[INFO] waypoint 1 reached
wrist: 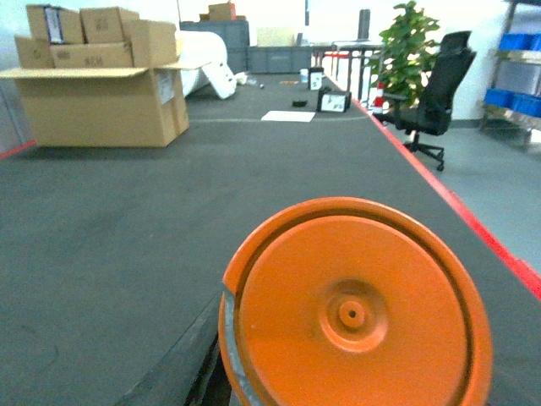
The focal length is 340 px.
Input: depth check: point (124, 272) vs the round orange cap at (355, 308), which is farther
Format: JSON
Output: {"estimate": "point (124, 272)"}
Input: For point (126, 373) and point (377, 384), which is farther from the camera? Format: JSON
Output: {"estimate": "point (126, 373)"}
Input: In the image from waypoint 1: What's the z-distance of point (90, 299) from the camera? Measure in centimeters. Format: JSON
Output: {"estimate_cm": 50.3}
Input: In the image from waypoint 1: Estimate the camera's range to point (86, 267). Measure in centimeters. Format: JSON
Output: {"estimate_cm": 57.2}
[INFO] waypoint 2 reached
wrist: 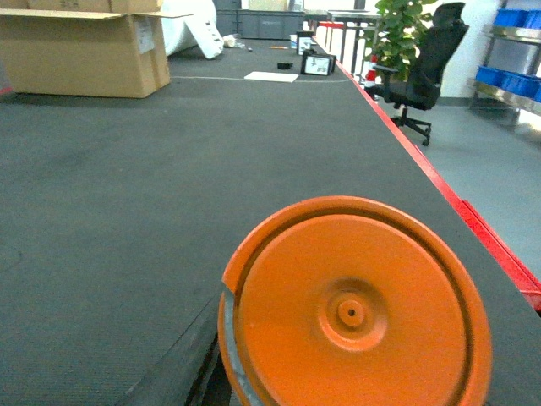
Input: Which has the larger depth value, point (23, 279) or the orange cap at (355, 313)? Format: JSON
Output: {"estimate": "point (23, 279)"}
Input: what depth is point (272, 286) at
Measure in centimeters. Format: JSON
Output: {"estimate_cm": 6.8}
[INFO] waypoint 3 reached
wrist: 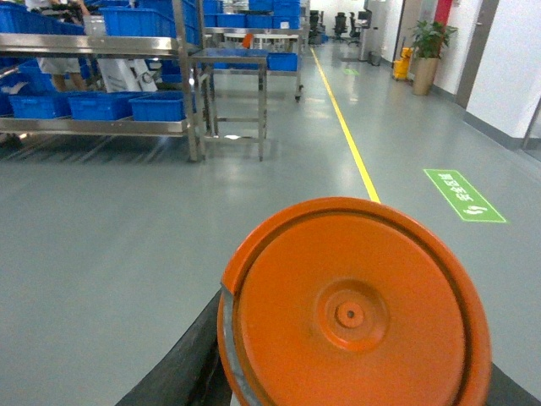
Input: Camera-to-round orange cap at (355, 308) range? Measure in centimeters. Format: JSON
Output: {"estimate_cm": 6.7}
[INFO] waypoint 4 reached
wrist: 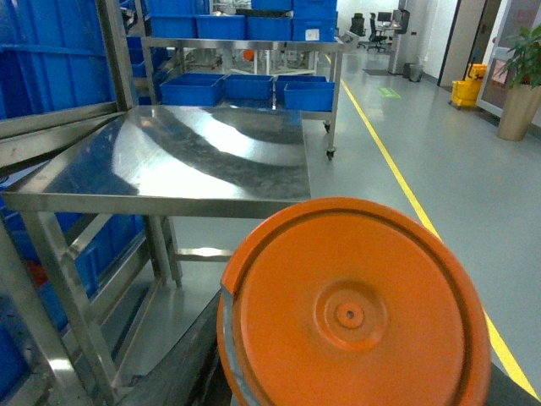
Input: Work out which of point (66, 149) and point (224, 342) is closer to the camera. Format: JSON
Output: {"estimate": "point (224, 342)"}
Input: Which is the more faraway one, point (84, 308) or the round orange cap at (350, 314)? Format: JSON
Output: {"estimate": "point (84, 308)"}
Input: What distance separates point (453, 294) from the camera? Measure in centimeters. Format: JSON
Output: {"estimate_cm": 6.4}
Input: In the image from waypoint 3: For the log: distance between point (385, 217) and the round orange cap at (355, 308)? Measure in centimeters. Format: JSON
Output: {"estimate_cm": 1.9}
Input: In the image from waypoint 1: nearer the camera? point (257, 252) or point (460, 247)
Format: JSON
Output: {"estimate": "point (257, 252)"}
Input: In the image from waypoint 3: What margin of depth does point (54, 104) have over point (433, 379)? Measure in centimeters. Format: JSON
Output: {"estimate_cm": 235.8}
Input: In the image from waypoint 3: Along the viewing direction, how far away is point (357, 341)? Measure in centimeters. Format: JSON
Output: {"estimate_cm": 6.6}
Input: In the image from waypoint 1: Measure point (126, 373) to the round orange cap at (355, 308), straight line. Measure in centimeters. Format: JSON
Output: {"estimate_cm": 41.4}
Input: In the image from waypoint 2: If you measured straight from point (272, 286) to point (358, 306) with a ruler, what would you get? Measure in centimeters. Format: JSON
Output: {"estimate_cm": 1.7}
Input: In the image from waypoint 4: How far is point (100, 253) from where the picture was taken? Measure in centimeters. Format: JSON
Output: {"estimate_cm": 110.5}
